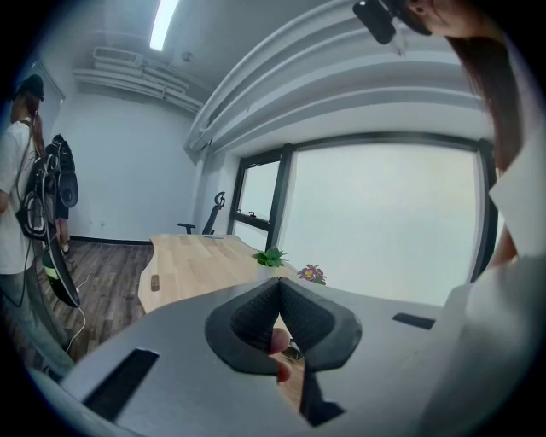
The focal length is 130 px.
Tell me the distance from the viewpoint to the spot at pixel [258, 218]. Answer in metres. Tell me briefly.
It's about 1.54 meters away.
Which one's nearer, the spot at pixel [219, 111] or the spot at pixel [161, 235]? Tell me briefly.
That's the spot at pixel [161, 235].
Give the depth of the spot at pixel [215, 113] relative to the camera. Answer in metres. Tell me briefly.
I'd estimate 1.82 meters.
